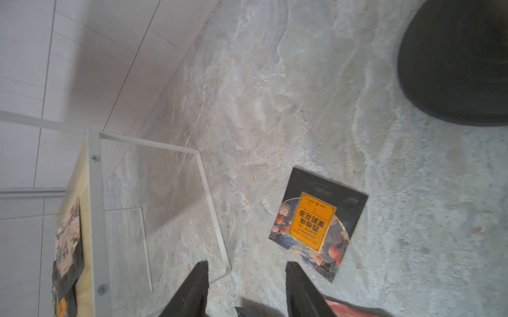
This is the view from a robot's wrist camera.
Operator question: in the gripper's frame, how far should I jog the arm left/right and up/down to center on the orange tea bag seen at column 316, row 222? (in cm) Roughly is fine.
7 to the right and 5 down
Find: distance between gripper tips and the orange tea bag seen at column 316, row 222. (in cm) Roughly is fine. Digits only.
12
